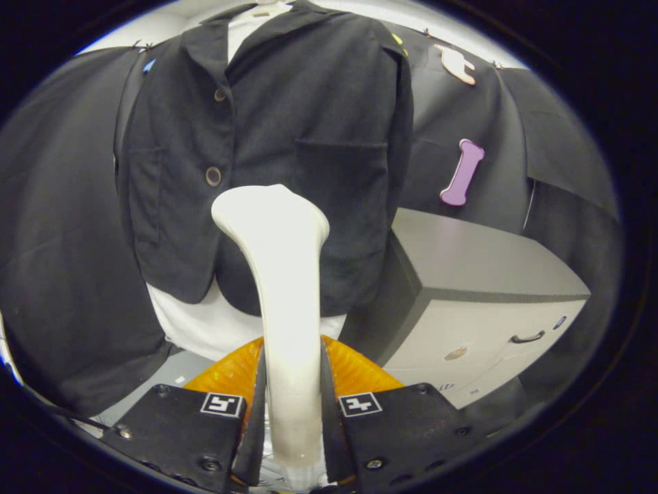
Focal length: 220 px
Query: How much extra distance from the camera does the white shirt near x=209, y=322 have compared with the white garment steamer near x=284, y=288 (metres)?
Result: 0.175
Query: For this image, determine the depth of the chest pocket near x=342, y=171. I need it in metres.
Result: 0.221
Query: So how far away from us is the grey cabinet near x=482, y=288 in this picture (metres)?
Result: 0.185
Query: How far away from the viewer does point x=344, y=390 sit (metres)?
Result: 0.077
